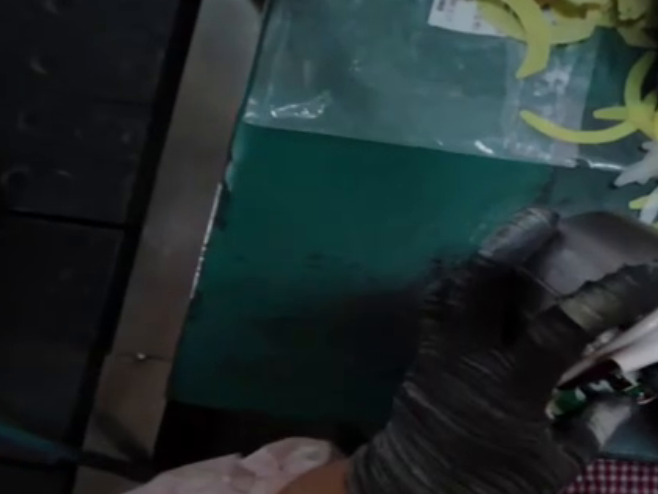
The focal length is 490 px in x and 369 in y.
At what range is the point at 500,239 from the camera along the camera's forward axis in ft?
0.59

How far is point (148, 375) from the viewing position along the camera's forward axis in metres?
0.35

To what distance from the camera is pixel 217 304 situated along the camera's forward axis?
0.34 m

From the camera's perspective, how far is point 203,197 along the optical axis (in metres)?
0.36

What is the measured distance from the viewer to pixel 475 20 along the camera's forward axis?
329mm

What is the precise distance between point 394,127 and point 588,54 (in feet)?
0.45

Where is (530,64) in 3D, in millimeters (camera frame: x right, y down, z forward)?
(123, -151, 310)

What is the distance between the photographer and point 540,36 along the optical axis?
308 mm

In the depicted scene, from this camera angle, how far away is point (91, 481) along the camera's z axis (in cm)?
35.2

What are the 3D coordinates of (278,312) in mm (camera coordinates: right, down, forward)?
(-29, 55, 331)

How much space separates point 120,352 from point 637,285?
325 millimetres

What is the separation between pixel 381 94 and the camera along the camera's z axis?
333 millimetres

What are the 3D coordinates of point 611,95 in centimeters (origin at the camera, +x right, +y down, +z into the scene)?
(17.1, -12.9, 29.1)

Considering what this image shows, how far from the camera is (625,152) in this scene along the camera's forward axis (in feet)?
0.91
